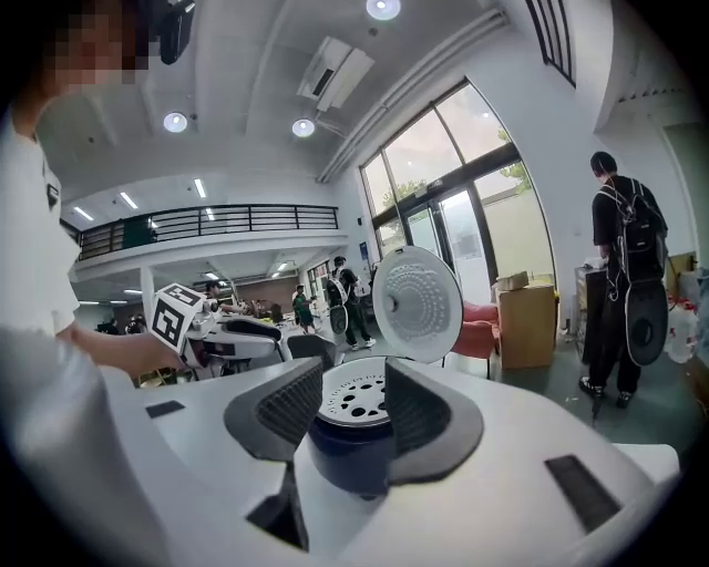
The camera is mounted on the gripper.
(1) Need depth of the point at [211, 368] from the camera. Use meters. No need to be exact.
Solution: Roughly 0.19 m from the viewpoint.
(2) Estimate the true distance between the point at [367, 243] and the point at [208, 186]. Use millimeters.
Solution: Somewhere around 4724 mm.
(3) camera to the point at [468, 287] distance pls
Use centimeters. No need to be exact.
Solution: It's roughly 284 cm from the lens.
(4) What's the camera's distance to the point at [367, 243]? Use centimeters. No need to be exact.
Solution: Approximately 450 cm.
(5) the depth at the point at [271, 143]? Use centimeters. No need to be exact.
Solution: It's about 382 cm away.
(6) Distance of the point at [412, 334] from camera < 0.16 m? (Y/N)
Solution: N
